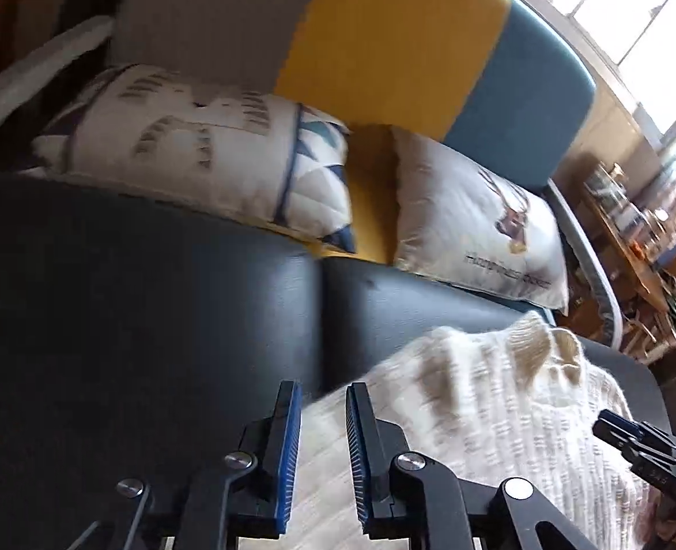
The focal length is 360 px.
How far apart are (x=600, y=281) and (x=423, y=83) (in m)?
0.609

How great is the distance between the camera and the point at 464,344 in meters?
0.267

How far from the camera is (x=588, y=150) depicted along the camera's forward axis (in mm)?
1101

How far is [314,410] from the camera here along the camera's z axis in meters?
0.196

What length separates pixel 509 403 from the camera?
10.65 inches

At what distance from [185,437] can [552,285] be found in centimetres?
84.1

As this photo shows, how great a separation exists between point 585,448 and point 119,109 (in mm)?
741

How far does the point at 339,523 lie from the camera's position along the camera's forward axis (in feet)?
0.522

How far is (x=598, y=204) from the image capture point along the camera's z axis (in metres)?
1.085

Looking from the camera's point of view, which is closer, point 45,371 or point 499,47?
point 45,371

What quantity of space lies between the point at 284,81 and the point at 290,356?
0.609m

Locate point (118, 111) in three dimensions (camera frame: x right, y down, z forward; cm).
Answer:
(-31.1, -24.3, 40.3)

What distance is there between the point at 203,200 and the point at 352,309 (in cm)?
28.8

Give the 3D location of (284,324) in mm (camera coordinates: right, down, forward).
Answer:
(-36, 33, 238)

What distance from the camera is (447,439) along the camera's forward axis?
0.728 ft

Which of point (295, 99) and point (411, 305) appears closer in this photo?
point (411, 305)

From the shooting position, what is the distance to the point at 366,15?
56.0 centimetres

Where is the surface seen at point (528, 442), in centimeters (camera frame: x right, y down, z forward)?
(17.3, 14.6, 26.0)

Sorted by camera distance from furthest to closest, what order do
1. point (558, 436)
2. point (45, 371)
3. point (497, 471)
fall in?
point (558, 436), point (497, 471), point (45, 371)

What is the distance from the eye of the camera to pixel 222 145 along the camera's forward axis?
45.8 centimetres

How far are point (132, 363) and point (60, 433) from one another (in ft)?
0.202

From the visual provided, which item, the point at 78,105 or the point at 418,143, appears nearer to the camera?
the point at 78,105

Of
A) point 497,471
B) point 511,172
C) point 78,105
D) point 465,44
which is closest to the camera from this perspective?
point 497,471
